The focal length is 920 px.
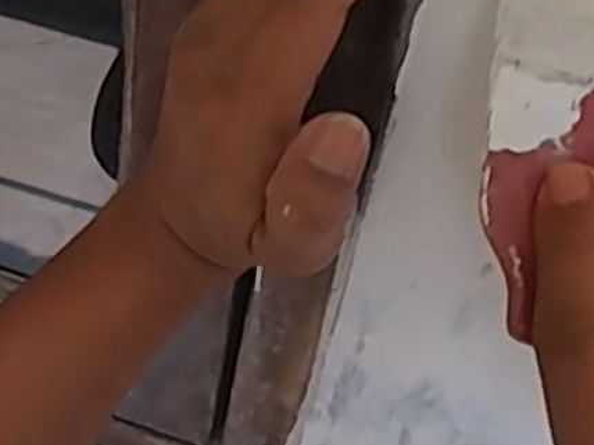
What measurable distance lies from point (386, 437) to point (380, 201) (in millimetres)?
119

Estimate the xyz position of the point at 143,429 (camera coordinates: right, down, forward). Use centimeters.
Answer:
(-8.1, 10.9, 48.2)

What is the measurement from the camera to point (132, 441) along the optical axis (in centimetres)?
48.6

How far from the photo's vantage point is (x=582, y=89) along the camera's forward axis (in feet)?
0.819

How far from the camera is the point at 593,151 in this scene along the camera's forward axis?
9.73 inches

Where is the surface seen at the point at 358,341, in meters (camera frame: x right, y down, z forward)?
(0.023, 0.046, 0.359)

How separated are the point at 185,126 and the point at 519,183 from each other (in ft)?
0.341

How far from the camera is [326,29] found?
0.255 m

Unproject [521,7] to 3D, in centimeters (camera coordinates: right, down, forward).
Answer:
(6.0, -5.8, 25.1)

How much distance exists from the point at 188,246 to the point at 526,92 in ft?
0.410

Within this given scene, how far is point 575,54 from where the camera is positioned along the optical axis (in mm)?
250

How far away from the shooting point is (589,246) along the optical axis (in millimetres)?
229

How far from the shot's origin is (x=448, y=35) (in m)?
0.280

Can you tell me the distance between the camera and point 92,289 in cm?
32.2

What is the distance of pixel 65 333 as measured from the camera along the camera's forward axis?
1.061 feet
